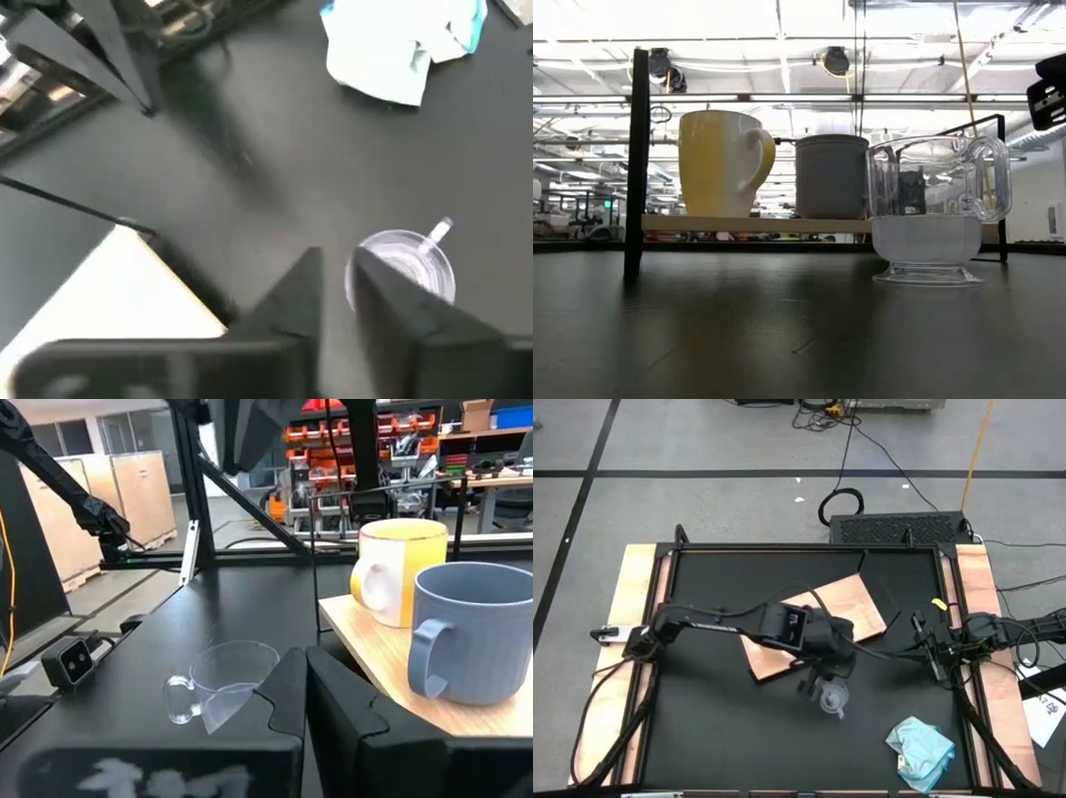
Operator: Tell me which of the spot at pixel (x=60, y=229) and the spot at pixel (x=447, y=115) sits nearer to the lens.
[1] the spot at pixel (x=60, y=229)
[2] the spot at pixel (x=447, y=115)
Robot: 2
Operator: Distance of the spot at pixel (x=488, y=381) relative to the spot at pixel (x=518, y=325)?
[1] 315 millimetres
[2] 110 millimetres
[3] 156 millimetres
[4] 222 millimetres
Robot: 1
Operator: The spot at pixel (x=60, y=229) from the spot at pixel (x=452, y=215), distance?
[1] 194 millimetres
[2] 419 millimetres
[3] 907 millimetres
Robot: 2
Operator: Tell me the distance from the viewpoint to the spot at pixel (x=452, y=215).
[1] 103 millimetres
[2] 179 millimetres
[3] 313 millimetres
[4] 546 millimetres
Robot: 3
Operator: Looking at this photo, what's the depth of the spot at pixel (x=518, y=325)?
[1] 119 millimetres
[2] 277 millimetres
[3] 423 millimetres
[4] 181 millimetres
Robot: 2
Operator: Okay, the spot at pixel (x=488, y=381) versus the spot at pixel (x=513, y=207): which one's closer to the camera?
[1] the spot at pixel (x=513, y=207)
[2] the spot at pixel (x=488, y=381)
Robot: 2
